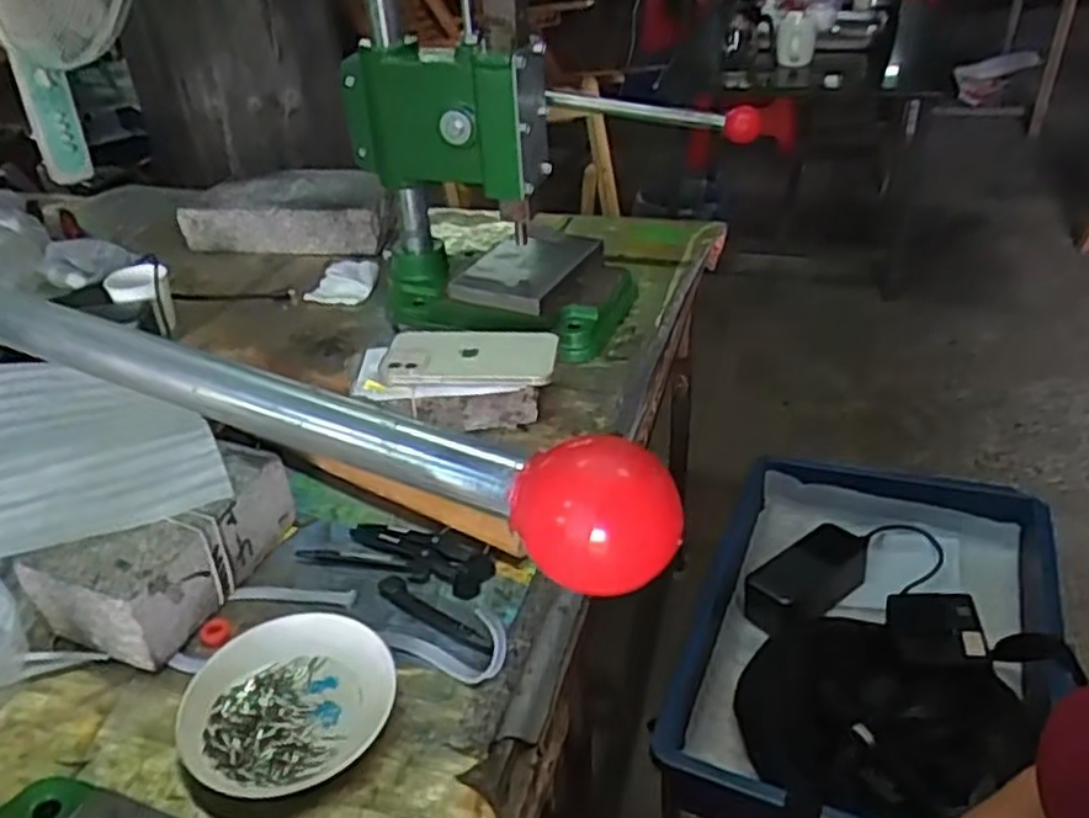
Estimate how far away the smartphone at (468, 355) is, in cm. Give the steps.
Edge pixels: (382, 359), (556, 359)
True size parallel to the image plane ≈ 14.9 cm
Apparent size = 556 - 382 = 174 px
Focal length ≈ 850 px
Distance = focal length × true size / apparent size = 850 × 14.9 / 174 = 72.8 cm
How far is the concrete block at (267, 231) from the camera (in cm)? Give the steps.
Edge pixels: (179, 230), (384, 233)
True size parallel to the image plane ≈ 25.0 cm
Apparent size = √((384 - 179)² + (233 - 230)²) = 205 px
Distance = focal length × true size / apparent size = 850 × 25.0 / 205 = 103.7 cm
